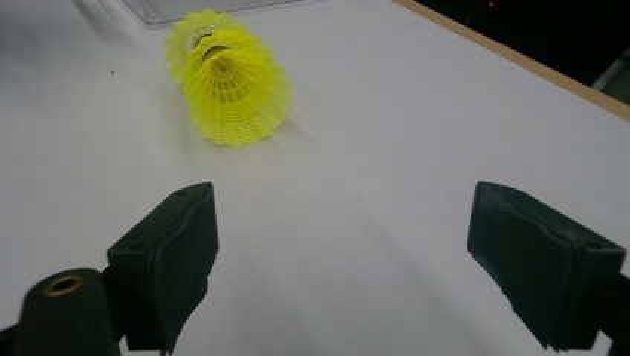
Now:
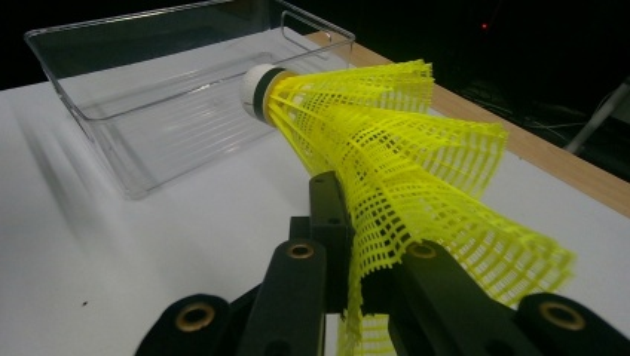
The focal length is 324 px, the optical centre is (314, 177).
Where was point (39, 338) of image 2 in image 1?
[78, 84]
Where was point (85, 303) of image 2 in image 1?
[112, 73]
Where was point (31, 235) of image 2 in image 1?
[69, 35]
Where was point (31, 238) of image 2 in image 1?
[69, 37]
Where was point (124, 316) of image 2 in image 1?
[141, 82]
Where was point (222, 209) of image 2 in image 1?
hidden
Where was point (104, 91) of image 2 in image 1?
out of view
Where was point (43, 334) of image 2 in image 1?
[81, 82]
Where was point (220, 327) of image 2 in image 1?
on the gripper
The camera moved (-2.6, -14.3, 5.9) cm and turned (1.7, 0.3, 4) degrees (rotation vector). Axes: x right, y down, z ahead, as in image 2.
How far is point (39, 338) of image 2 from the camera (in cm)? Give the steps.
Same point in image 1: (78, 84)
Lens distortion: small
Without the rotation = (78, 84) rotated by (-1.7, -0.3, -4) degrees = (72, 111)
Disparity in y = 111 - 338 = -227 px
Pixels from centre = 111 - 177 = -66 px
Depth = (focal length * move down - pixels from centre * move ahead) / disparity = (324 * (-14.3) - (-66) * 5.9) / (-227) = (-4633.2 - (-389.4)) / (-227) = -4243.8 / (-227) = 18.7 cm
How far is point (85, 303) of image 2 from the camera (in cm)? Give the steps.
Same point in image 1: (112, 73)
Lens distortion: small
Without the rotation = (112, 73) rotated by (-1.7, -0.3, -4) degrees = (105, 97)
Disparity in y = 97 - 303 = -206 px
Pixels from centre = 97 - 177 = -80 px
Depth = (focal length * move down - pixels from centre * move ahead) / disparity = (324 * (-14.3) - (-80) * 5.9) / (-206) = (-4633.2 - (-472)) / (-206) = -4161.2 / (-206) = 20.2 cm
